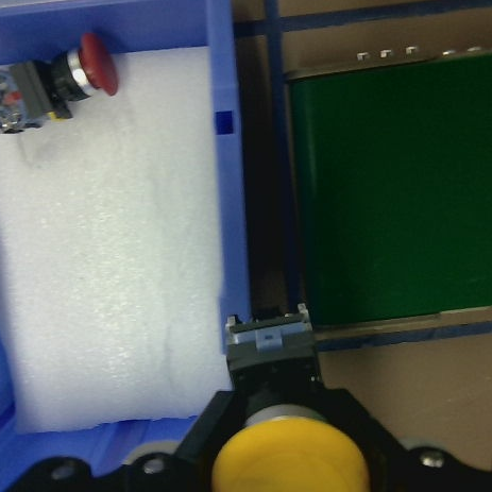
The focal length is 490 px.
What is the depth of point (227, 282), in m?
0.236
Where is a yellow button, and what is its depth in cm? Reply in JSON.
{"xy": [288, 454], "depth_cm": 11.5}
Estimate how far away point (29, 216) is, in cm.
34.6
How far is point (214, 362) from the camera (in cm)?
36.0
